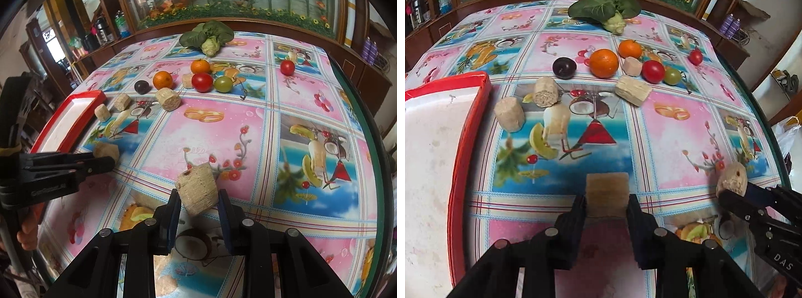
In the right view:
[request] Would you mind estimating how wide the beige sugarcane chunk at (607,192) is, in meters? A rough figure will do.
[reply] 0.03
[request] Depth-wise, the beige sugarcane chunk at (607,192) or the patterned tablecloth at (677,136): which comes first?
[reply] beige sugarcane chunk
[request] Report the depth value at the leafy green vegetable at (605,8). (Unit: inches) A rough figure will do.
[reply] 9
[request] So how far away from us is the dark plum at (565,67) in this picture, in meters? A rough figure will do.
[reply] 0.16
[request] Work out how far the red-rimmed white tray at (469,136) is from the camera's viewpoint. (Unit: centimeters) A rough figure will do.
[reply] 10
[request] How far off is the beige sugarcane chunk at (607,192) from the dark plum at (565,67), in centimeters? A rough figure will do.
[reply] 14
